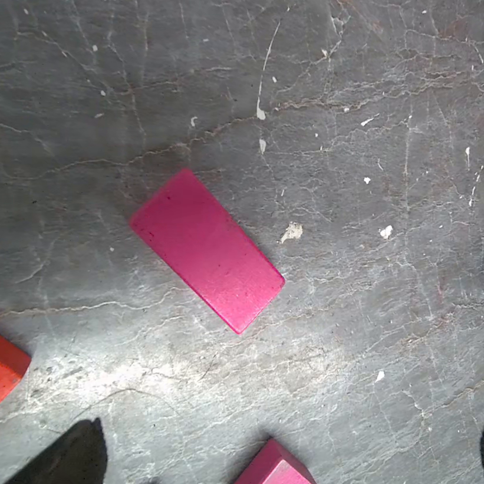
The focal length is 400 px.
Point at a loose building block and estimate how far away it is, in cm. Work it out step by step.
Position in the image: (208, 250)
Edges: (155, 194), (266, 306)
Apparent size = √((266 - 155)² + (306 - 194)²) = 158 px
Physical size ≈ 6.0 cm
Depth = focal length · physical size / apparent size = 400 · 6.0 / 158 = 15.2 cm
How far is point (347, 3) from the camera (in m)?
0.18
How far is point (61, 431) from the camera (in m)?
0.15
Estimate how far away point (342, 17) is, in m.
0.18
